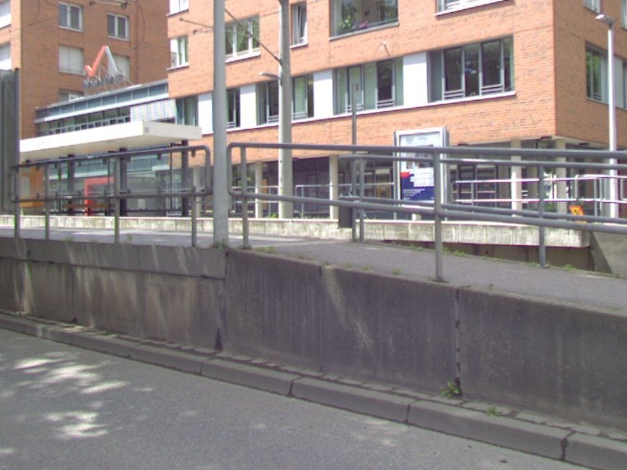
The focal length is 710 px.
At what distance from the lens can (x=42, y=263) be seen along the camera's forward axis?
8293mm

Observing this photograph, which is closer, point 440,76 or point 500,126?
point 500,126

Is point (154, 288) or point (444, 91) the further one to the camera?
point (444, 91)

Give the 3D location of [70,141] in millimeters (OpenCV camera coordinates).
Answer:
(-8194, -3082, 23889)

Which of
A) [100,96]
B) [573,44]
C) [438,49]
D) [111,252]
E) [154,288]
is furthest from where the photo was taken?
[100,96]

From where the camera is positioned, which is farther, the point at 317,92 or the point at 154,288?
the point at 317,92

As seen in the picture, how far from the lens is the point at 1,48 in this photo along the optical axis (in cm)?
4394

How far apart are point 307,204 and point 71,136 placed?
65.9 ft

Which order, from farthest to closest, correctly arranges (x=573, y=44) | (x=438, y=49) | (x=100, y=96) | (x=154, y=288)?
1. (x=100, y=96)
2. (x=438, y=49)
3. (x=573, y=44)
4. (x=154, y=288)

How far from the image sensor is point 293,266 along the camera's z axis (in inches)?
222

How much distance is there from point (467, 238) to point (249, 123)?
1716cm

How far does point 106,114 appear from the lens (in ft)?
125

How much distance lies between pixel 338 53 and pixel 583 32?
8.49m

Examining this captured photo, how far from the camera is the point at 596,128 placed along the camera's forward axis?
76.2ft

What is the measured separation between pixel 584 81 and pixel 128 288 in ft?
63.4

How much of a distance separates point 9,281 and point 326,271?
5.15m

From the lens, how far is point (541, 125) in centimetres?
2101

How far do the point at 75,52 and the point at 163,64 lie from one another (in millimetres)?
6739

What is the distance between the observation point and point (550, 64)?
20788 mm

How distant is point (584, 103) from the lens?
22454mm

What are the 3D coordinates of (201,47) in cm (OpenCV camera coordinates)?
(-494, -809, 3119)

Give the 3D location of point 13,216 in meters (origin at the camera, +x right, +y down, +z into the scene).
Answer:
(-3.89, -0.25, 9.24)

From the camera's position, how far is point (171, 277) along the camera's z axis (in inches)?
263
